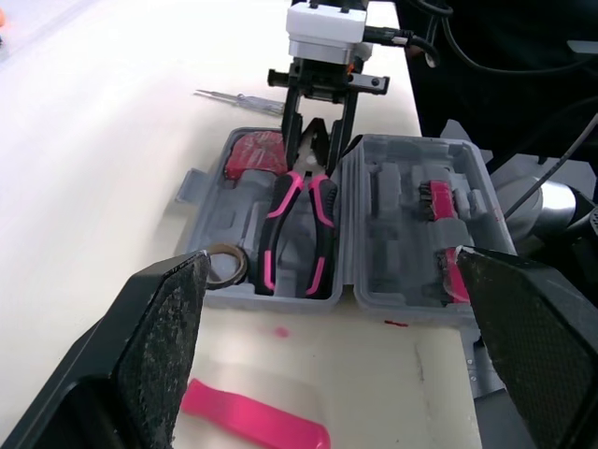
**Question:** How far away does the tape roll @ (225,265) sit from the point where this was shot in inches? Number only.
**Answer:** 10.6

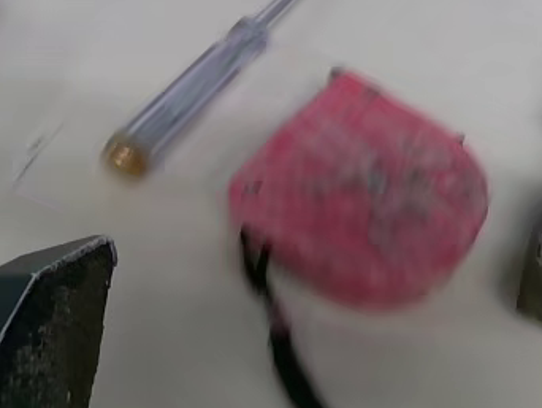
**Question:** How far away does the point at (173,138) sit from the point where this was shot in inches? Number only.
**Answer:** 7.4

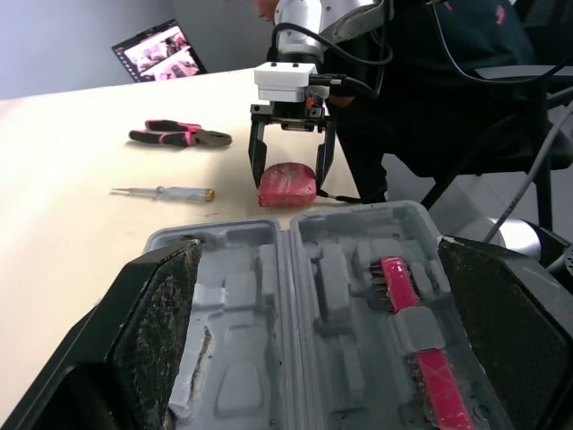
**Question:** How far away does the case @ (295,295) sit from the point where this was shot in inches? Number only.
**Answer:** 9.8

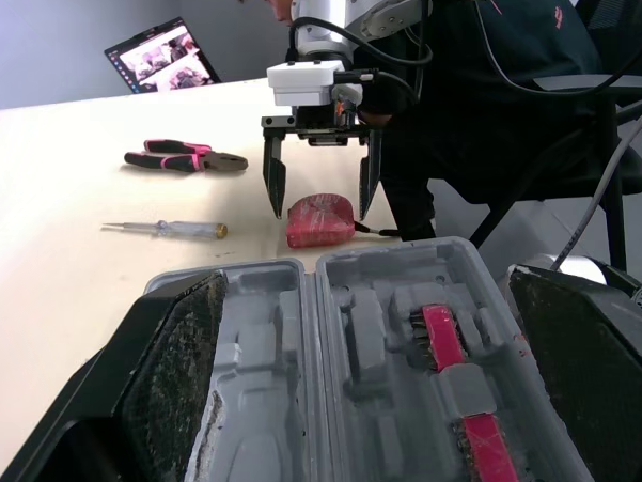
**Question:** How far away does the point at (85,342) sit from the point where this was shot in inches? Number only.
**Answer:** 11.8

